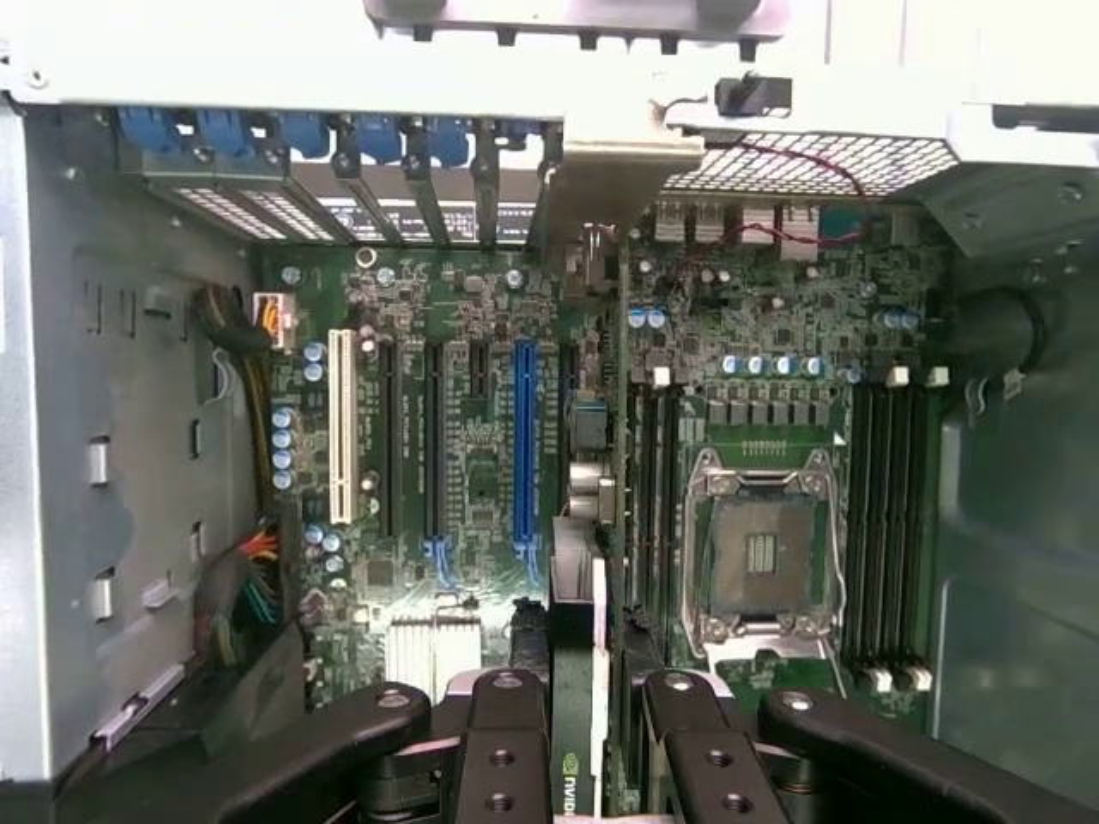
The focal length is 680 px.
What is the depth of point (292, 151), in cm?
19.6
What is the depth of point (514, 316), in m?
0.312
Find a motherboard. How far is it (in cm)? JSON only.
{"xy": [449, 419], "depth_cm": 31.2}
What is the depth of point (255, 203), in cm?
22.7
